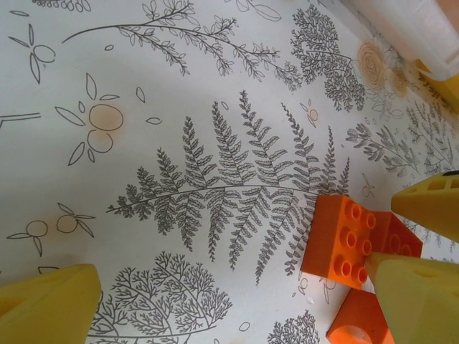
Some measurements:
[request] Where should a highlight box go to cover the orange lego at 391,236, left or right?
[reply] Right
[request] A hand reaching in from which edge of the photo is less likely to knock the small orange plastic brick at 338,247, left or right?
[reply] Left
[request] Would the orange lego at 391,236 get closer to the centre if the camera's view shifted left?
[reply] No
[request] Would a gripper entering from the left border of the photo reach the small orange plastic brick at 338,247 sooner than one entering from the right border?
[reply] No
